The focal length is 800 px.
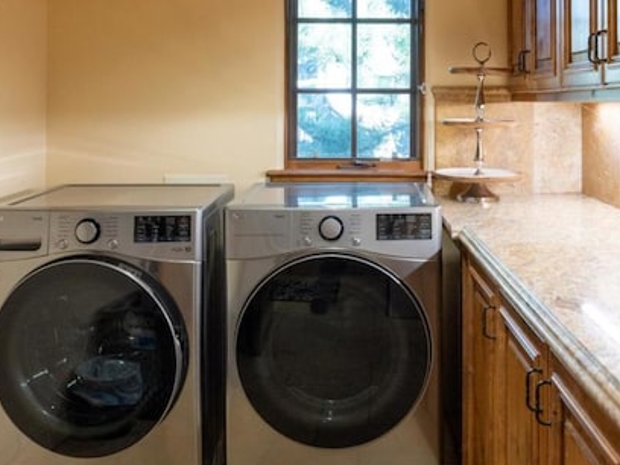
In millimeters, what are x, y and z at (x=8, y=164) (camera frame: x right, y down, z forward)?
(-1125, -252, 2989)

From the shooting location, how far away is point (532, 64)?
2918 mm

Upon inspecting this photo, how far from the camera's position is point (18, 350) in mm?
2497

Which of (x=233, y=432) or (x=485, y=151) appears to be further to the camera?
(x=485, y=151)

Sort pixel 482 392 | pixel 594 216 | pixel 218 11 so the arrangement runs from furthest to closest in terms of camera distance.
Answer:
pixel 218 11
pixel 594 216
pixel 482 392

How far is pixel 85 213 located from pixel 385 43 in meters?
1.53

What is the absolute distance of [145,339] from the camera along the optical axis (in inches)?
97.4

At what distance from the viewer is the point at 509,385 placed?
1890 millimetres

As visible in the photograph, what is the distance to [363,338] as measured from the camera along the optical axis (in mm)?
2493

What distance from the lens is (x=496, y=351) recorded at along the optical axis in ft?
6.70

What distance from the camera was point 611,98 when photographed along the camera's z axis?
2120mm

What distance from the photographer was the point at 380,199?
8.81 feet

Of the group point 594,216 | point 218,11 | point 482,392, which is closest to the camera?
point 482,392

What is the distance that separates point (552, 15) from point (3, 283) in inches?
77.3

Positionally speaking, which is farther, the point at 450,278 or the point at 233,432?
the point at 450,278

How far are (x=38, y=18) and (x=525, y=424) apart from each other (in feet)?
8.30

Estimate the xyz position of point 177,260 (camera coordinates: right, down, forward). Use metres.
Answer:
(-0.41, 0.09, 2.45)

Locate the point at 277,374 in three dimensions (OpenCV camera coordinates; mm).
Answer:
(-103, 448, 2511)

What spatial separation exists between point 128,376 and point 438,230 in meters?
1.07

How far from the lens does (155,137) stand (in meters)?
3.34

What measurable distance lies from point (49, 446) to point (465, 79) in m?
2.12

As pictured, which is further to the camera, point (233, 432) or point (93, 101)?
point (93, 101)

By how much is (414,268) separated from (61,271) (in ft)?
3.56
